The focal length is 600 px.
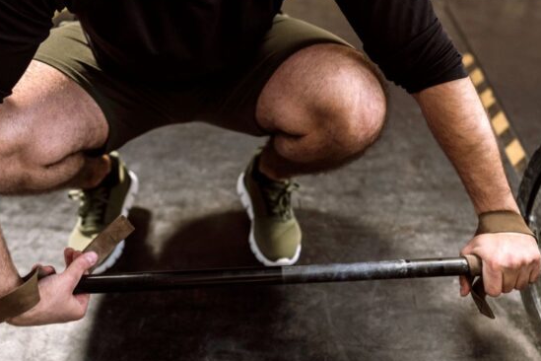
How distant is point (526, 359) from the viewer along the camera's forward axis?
1107 millimetres

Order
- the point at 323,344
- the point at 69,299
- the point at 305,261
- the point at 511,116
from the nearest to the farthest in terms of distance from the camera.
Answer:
the point at 69,299
the point at 323,344
the point at 305,261
the point at 511,116

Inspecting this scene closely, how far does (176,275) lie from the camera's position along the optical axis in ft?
3.01

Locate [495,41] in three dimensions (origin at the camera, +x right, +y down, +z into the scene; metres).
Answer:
(1.01, -0.62, 2.70)

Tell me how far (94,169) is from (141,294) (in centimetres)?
29

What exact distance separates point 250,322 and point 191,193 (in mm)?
501

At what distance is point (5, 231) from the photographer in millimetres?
1397

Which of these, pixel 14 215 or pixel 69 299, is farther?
pixel 14 215

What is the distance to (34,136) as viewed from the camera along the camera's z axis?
103cm

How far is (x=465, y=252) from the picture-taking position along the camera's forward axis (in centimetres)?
94

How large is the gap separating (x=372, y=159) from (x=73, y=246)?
876 mm

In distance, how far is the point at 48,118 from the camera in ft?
3.44

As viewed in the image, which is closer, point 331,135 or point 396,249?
point 331,135

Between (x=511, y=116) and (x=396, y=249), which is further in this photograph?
(x=511, y=116)

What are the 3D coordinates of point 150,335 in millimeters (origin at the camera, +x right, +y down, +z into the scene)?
(-231, 298, 1135)

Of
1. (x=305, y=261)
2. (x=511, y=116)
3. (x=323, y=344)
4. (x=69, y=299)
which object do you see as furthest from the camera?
(x=511, y=116)

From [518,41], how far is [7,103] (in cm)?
238

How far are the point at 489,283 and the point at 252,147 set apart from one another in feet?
3.34

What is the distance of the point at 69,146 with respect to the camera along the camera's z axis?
1085 mm

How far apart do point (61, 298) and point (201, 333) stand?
36 cm

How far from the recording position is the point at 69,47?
116 cm

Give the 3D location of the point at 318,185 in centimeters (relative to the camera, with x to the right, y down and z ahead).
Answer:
(13, 1, 162)

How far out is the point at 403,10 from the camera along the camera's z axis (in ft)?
3.05
